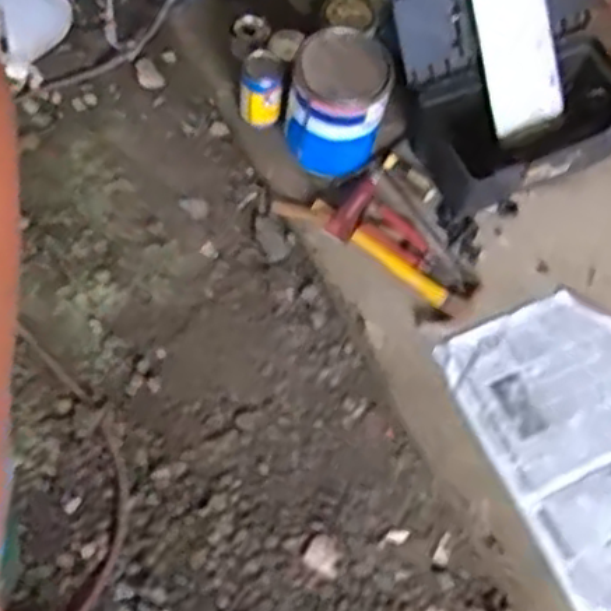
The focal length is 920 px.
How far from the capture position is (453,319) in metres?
1.512

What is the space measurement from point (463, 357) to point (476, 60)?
0.512 m

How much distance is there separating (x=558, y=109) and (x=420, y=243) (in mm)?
347

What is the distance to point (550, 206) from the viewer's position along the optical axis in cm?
161.3

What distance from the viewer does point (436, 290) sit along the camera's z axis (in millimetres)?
1548

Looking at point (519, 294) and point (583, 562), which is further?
point (519, 294)

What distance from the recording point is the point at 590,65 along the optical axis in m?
1.652

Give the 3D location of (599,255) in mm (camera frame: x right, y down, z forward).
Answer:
(506, -89, 1568)

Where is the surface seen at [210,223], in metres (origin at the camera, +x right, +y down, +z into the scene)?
(-0.169, -0.152, 1.644)

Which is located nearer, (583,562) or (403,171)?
(583,562)

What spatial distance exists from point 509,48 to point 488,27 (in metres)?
0.054

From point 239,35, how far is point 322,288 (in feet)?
1.720

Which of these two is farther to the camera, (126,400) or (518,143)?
(518,143)

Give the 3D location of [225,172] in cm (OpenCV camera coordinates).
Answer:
(-14.5, -24.7, 166.9)

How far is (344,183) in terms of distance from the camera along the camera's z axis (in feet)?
5.311

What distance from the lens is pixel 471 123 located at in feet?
5.248

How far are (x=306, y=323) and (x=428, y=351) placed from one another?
8.39 inches

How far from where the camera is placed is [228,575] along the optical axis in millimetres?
1421

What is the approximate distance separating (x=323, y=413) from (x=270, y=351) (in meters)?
0.139

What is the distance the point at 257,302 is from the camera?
5.265ft

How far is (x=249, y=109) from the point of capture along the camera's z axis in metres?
1.653
